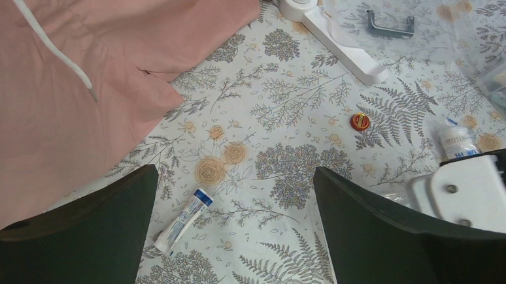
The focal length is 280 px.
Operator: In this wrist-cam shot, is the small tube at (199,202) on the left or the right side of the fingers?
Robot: Left
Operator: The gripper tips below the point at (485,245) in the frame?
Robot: No
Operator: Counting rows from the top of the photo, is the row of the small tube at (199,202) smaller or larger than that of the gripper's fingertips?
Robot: Larger
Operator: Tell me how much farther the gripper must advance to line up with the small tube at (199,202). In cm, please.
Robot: 7.8 centimeters
